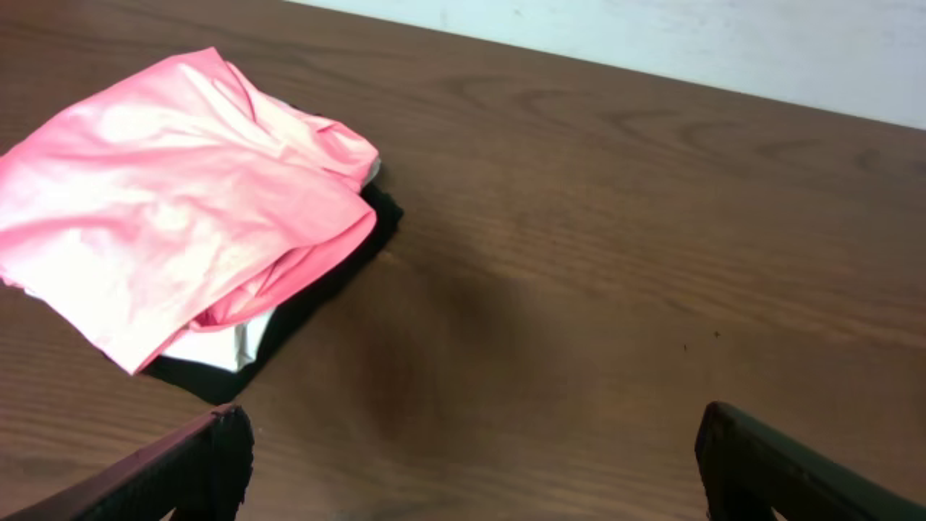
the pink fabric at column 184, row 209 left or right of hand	Left
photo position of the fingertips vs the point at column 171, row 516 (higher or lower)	Higher
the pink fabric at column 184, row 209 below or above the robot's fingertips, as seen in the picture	Above
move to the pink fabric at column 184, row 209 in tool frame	Left 7.0 inches; down 1.1 inches; forward 8.2 inches
